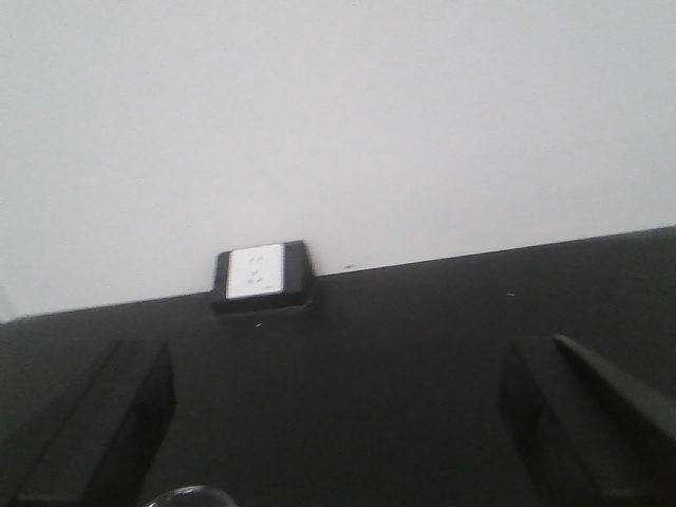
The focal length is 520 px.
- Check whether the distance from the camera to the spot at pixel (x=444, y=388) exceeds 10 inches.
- Yep.
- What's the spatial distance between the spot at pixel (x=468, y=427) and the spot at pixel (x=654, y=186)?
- About 18.0 inches.
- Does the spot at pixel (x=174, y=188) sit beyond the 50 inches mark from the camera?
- Nope.
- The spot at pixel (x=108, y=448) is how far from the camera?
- Maybe 3.3 inches.
